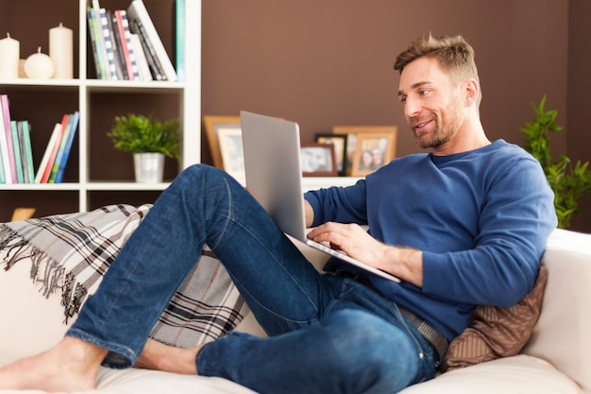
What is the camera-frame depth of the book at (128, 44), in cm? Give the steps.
Edge pixels: (120, 10), (134, 80)
Real span parallel to the image plane ≈ 27.4 cm
Span in pixels = √((134 - 120)² + (80 - 10)²) = 71 px
Focal length ≈ 750 px
Distance = focal length · real span / span in pixels = 750 · 27.4 / 71 = 289.4 cm
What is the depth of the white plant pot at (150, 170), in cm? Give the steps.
Edge pixels: (134, 168), (164, 168)
Real span parallel to the image plane ≈ 11.6 cm
Span in pixels = 164 - 134 = 30 px
Distance = focal length · real span / span in pixels = 750 · 11.6 / 30 = 290.0 cm
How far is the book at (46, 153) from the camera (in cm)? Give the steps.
Edge pixels: (59, 123), (36, 183)
Real span parallel to the image plane ≈ 24.9 cm
Span in pixels = √((59 - 36)² + (183 - 123)²) = 64 px
Distance = focal length · real span / span in pixels = 750 · 24.9 / 64 = 291.8 cm
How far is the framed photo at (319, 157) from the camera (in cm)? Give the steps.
Edge pixels: (300, 159), (336, 159)
Real span parallel to the image plane ≈ 15.3 cm
Span in pixels = 336 - 300 = 36 px
Distance = focal length · real span / span in pixels = 750 · 15.3 / 36 = 318.8 cm
